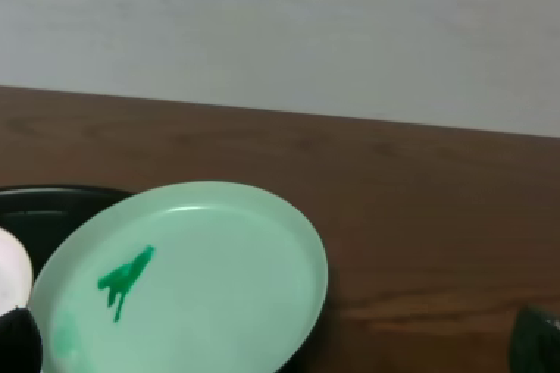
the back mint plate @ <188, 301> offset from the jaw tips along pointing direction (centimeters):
17
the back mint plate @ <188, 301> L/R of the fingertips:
left
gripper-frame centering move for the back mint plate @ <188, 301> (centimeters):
5 left, 13 down
